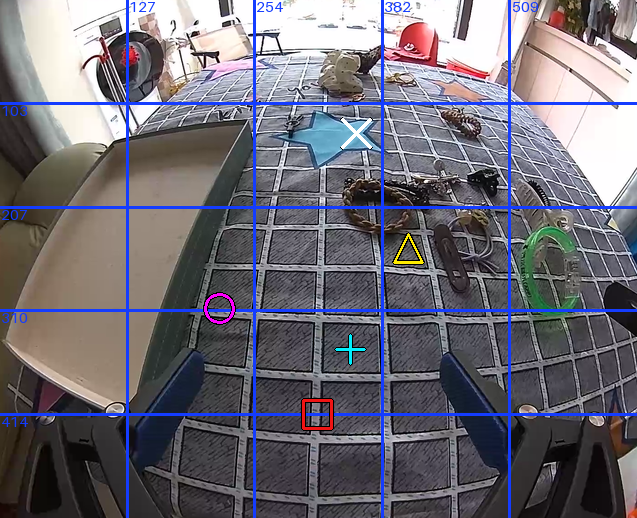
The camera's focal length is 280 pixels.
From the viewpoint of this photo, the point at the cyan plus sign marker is 0.174 m away.
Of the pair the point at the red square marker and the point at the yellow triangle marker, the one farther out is the point at the yellow triangle marker.
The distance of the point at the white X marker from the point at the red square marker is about 0.298 m.
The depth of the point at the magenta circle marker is 0.191 m.
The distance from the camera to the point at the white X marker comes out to 0.315 m.
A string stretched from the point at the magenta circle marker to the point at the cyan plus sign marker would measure 0.096 m.
